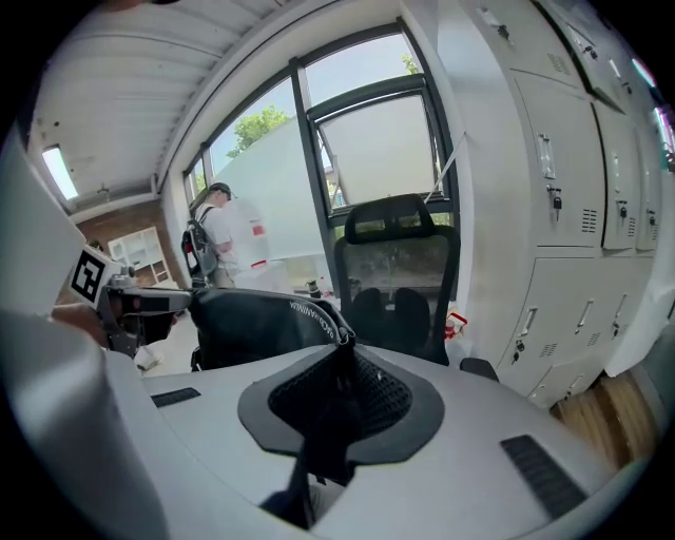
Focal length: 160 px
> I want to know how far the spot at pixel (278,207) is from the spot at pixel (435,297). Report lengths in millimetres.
Roughly 1402 mm.
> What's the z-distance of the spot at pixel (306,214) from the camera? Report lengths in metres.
Depth: 1.257 m.
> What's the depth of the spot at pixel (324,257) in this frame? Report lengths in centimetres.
The camera is 135.1 cm from the spot at pixel (324,257).
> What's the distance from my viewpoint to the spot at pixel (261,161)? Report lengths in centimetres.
Depth: 124.2 cm.
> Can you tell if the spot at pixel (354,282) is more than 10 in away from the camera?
yes
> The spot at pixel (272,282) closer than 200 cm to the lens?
yes
